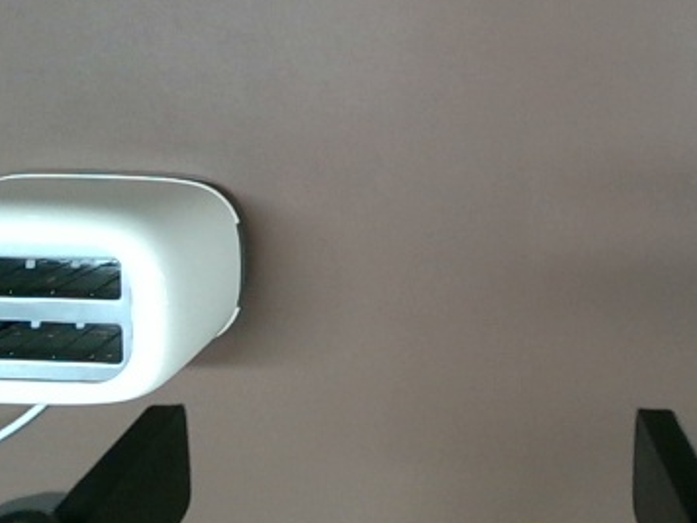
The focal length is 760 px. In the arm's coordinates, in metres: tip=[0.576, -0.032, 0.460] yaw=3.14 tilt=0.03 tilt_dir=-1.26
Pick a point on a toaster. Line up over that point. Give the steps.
Toaster: pixel (32, 306)
Going straight down, the gripper lands at: (453, 210)
Error right in the image ≈ -0.282 m
Error up in the image ≈ -0.044 m
Image right, in the arm's axes = (cos(yaw), sin(yaw)) = (cos(3.14), sin(3.14)) = (-1.000, 0.002)
Image up, in the arm's axes = (-sin(yaw), cos(yaw)) = (-0.002, -1.000)
Move = error right * image right + error up * image up = -0.282 * (-1.000, 0.002) + (-0.044) * (-0.002, -1.000) = (0.282, 0.043) m
Target = tip + move = (0.576, -0.032) + (0.282, 0.043) = (0.858, 0.011) m
Length of the move = sqrt(0.282^2 + 0.043^2) = 0.285 m
Lined up before moving (within 0.02 m)? 0.285 >= 0.02, so no
